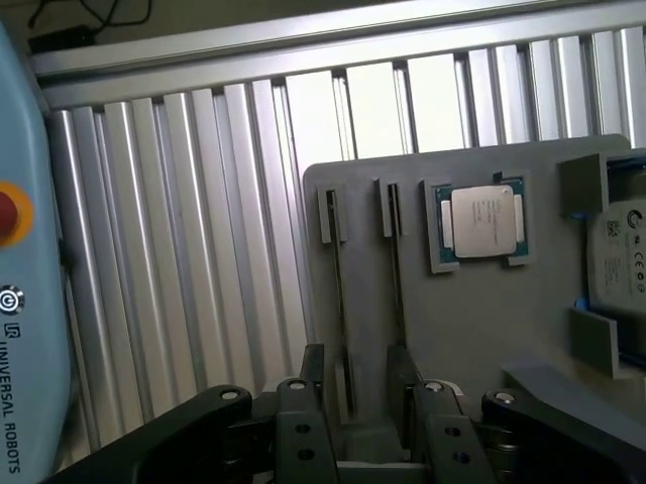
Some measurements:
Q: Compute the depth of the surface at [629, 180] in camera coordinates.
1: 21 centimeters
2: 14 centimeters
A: 1
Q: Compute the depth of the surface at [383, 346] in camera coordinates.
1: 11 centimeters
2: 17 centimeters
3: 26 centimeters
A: 3
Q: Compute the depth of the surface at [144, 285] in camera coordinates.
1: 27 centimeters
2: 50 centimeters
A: 1
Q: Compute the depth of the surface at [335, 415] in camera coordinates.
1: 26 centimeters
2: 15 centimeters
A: 1
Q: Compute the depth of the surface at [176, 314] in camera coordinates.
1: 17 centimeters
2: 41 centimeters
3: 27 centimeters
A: 3
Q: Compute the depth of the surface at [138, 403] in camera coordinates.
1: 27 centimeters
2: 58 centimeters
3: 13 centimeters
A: 1
